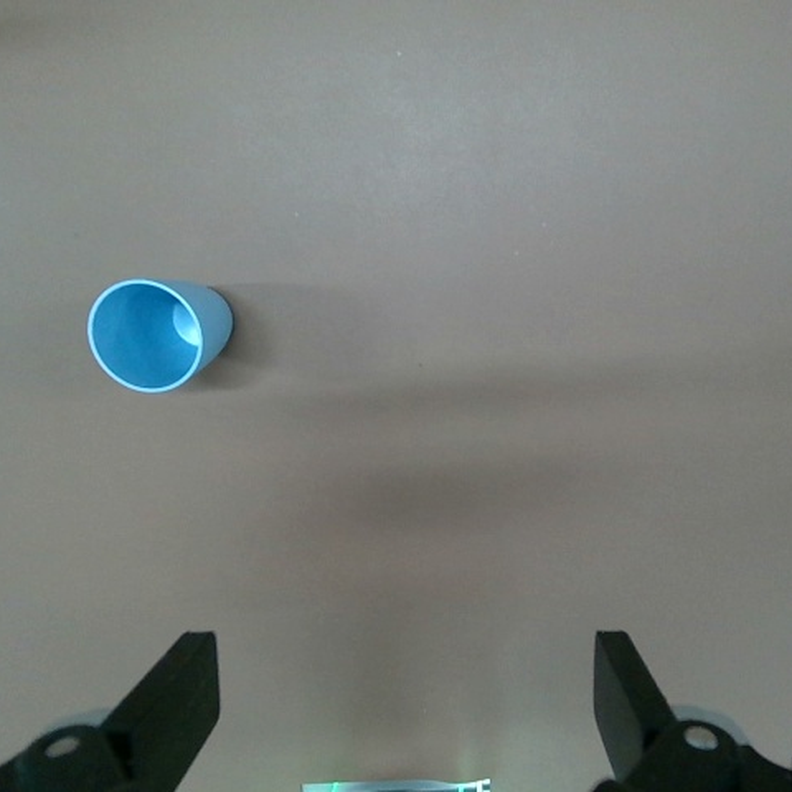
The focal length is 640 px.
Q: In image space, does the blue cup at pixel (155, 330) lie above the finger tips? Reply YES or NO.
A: YES.
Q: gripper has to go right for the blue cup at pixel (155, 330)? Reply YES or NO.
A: NO
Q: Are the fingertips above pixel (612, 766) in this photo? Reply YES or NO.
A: YES.
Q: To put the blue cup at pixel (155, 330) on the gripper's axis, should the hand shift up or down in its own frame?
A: Move up.
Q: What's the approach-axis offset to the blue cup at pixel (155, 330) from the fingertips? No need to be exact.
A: Something like 36 cm.
